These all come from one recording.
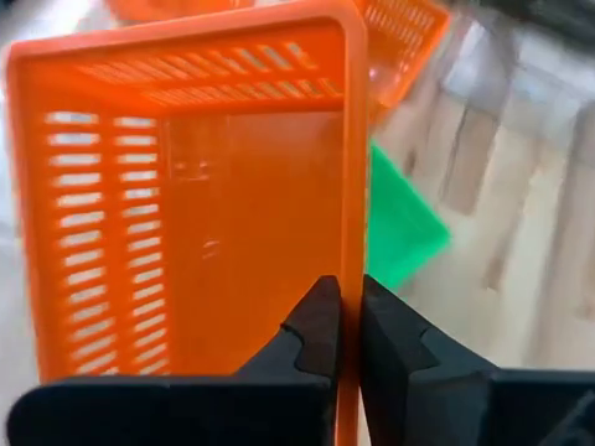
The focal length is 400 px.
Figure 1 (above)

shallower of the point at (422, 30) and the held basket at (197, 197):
The held basket at (197, 197).
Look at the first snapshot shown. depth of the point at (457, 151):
45cm.
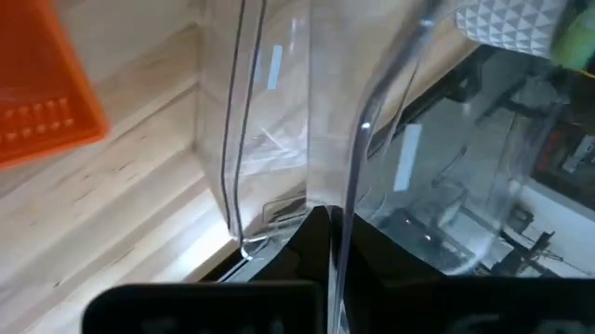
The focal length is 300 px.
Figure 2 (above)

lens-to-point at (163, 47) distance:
24cm.
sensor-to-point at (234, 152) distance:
34cm.
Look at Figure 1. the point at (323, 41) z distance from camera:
10cm.
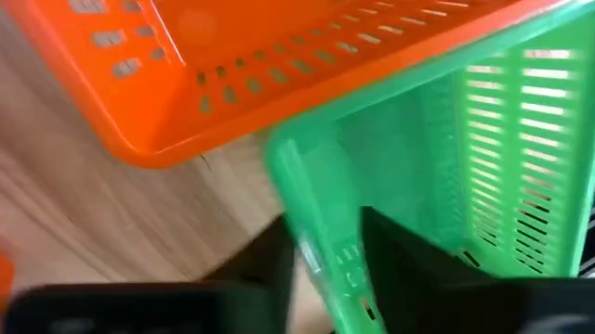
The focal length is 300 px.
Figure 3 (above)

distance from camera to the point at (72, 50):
6cm.
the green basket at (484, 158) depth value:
15cm.
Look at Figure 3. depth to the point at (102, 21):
7cm.
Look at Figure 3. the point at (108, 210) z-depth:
13cm.
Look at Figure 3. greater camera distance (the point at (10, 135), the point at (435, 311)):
The point at (10, 135).
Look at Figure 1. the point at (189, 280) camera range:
18cm.
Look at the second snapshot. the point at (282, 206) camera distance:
43cm.
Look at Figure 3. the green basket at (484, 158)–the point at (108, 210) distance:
17cm.
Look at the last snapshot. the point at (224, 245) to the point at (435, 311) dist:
11cm.
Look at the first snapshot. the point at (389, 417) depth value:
7cm.
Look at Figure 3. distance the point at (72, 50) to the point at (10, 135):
8cm.
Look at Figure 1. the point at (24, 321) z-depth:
35cm.
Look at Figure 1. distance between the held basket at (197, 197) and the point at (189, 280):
4cm.
